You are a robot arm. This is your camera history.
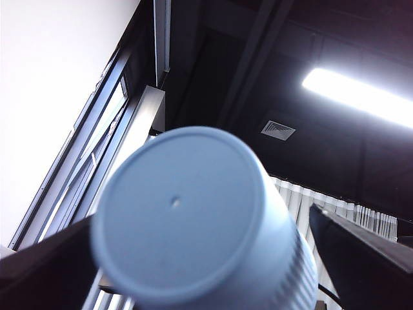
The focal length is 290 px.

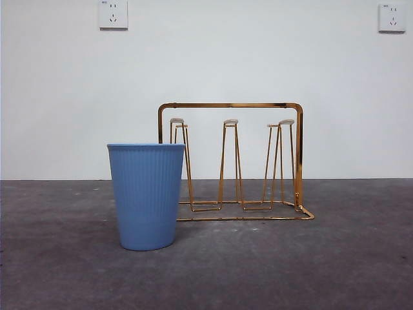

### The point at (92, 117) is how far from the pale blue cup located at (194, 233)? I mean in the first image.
244.0 cm

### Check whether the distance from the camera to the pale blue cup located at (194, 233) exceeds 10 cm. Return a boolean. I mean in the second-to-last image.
False

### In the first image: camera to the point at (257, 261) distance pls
8.0 cm

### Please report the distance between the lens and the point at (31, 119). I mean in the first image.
122.5 cm

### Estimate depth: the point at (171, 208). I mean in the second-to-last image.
9.0 cm

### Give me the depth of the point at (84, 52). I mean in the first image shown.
143.1 cm

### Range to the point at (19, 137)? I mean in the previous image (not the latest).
119.1 cm

